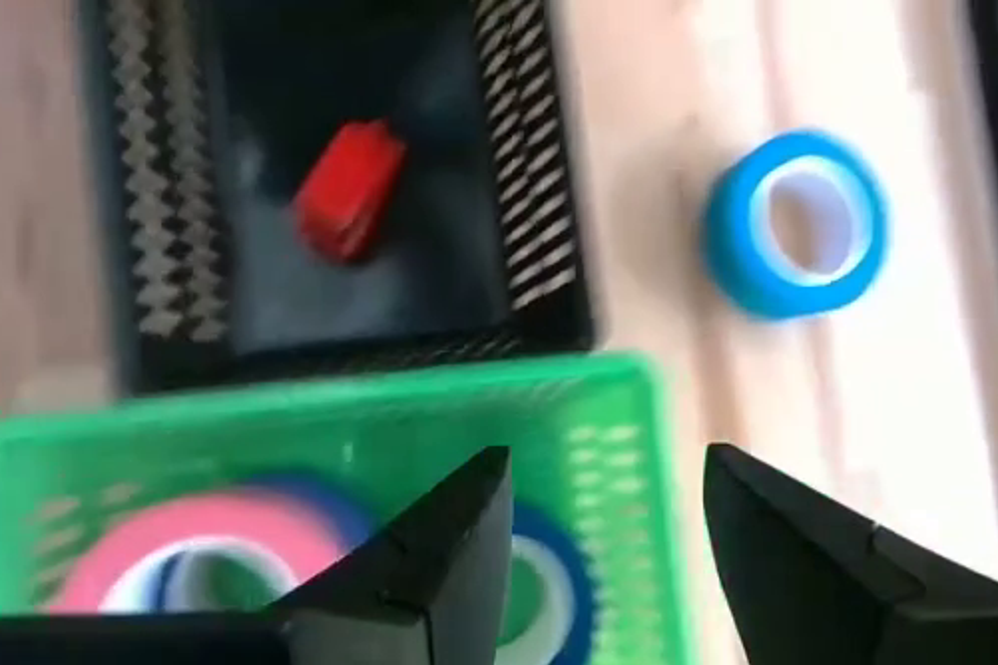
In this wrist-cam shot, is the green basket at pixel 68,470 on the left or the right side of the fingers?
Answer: left
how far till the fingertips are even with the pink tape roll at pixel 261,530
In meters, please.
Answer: 0.026
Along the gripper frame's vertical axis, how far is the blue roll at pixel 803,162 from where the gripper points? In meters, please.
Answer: 0.042 up
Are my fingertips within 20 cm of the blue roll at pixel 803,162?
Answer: Yes
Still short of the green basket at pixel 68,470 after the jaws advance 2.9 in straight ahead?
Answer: No
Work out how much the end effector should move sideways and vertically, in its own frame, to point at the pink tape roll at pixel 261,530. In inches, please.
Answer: 3.0 to the left and 1.2 down
